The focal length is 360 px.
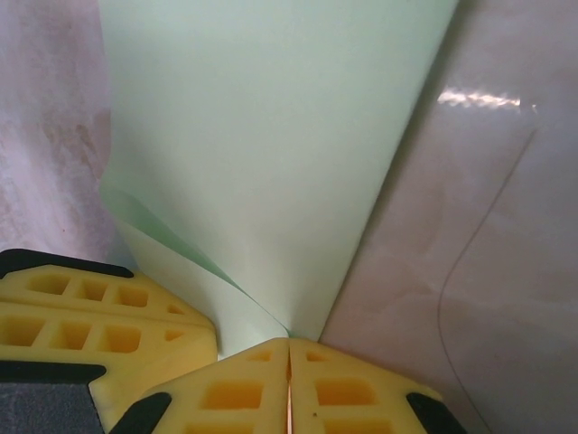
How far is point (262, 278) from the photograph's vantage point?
0.092 m

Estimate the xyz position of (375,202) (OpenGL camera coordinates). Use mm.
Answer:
(16, 3, -66)

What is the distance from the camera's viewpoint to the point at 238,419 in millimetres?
57

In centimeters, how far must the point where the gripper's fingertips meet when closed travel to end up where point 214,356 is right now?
3.4

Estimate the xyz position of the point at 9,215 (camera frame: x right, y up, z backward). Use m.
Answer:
(-0.192, 0.004, -0.240)

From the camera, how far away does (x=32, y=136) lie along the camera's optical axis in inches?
6.64

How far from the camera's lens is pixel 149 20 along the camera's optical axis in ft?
0.298

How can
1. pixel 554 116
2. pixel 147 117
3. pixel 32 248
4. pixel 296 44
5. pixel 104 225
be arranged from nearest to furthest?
pixel 554 116, pixel 296 44, pixel 147 117, pixel 104 225, pixel 32 248

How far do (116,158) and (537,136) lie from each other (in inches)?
4.77

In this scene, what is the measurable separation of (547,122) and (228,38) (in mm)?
62

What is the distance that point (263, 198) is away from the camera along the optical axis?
0.084m

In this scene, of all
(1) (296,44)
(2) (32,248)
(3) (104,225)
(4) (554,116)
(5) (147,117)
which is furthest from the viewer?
(2) (32,248)

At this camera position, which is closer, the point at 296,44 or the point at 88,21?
the point at 296,44

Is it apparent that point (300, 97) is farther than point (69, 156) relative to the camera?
No

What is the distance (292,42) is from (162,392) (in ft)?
0.227

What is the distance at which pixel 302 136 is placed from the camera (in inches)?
2.82

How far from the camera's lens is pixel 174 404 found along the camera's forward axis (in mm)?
60

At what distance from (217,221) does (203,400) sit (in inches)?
1.84

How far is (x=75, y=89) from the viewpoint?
0.127m

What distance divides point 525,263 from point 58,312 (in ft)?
0.359

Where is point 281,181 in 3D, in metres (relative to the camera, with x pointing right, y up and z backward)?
(-0.002, 0.009, -0.079)

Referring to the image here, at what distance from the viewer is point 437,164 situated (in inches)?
2.25

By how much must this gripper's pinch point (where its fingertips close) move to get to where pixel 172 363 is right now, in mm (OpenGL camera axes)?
(-33, -4, -5)

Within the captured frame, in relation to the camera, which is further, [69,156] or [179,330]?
[69,156]

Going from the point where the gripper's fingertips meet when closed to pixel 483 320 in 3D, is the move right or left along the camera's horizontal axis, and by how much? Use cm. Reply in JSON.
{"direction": "right", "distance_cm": 3.2}

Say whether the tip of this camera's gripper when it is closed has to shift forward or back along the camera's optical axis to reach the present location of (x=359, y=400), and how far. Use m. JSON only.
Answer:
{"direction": "back", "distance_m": 0.022}
